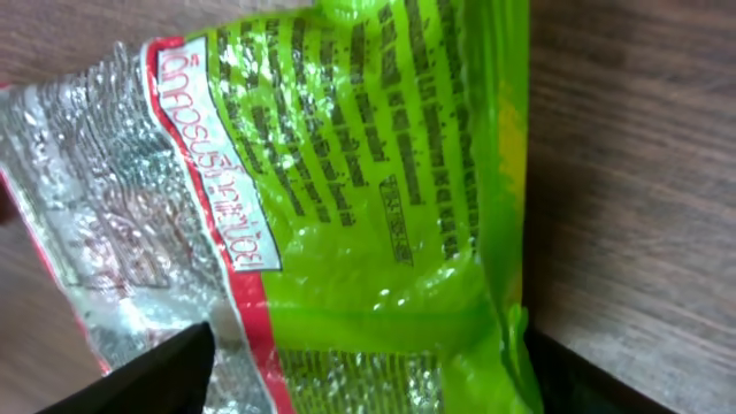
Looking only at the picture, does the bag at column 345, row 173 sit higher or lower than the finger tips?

In the picture, the bag at column 345, row 173 appears higher than the finger tips.

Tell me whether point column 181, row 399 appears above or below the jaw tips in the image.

Point column 181, row 399 appears below the jaw tips in the image.

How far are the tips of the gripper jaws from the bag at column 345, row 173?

The gap is 4.6 centimetres.

